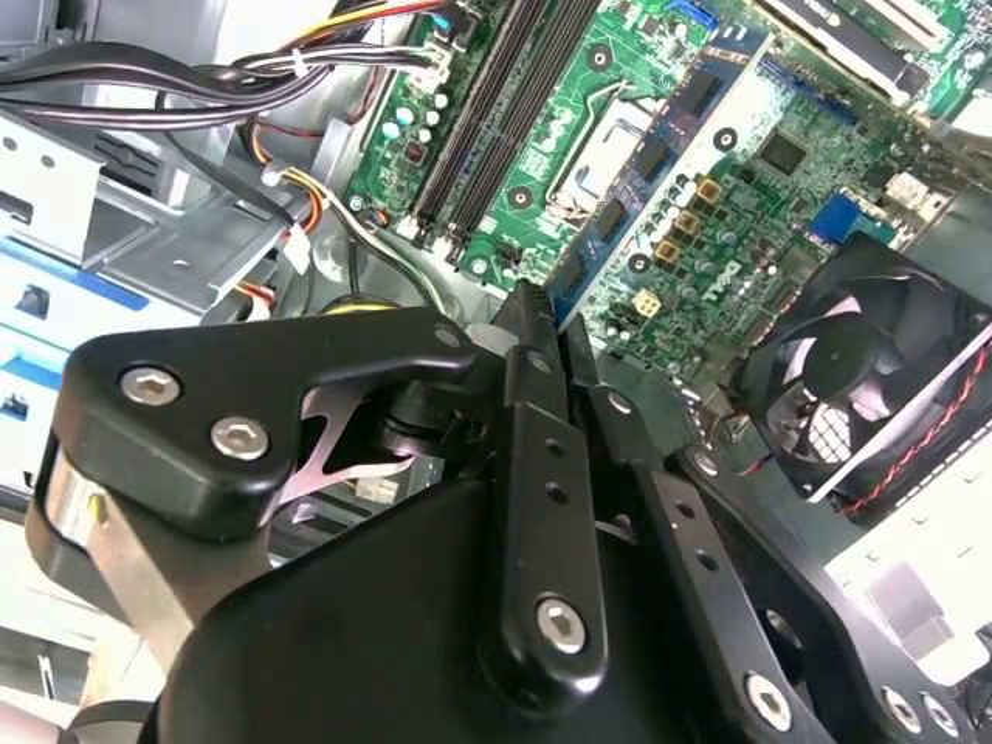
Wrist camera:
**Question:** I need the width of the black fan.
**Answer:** About 9.3 centimeters

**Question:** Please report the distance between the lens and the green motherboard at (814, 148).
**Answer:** About 30.5 centimeters

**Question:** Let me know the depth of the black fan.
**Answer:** About 24.6 centimeters

